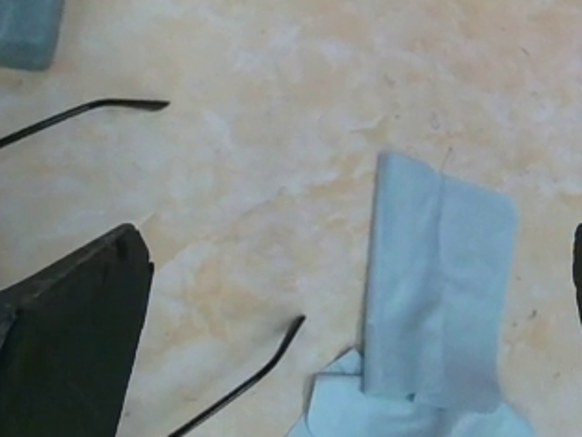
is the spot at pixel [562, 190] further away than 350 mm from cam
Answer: yes
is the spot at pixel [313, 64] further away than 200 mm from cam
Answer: yes
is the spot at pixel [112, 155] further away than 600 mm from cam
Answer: no
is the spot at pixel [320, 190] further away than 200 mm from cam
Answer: yes
